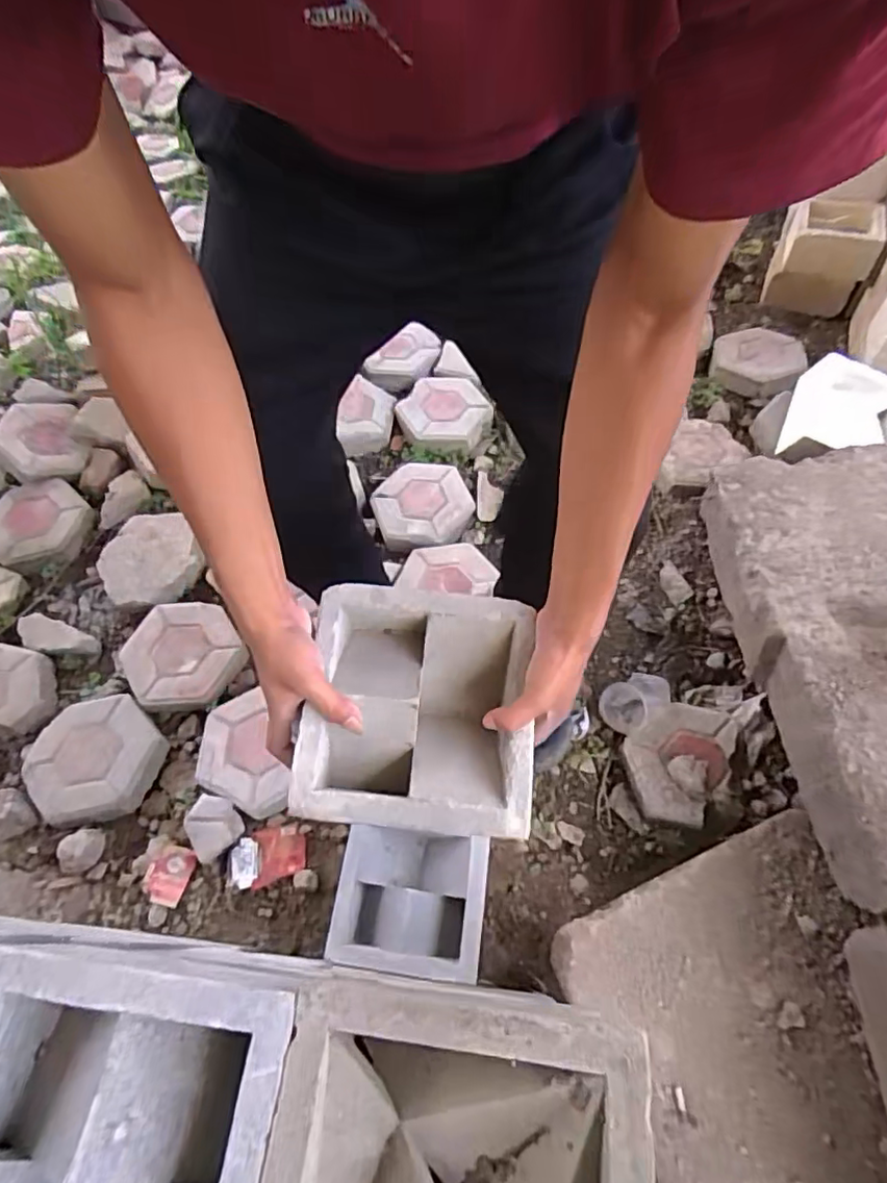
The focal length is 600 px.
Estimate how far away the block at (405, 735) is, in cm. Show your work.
Opposite edges: (410, 590), (410, 832)
Real size ≈ 21.8 cm
Size in pixels = 832 − 590 = 242 px
Distance from the camera = focal length × real size / size in pixels = 600 × 21.8 / 242 = 54.0 cm
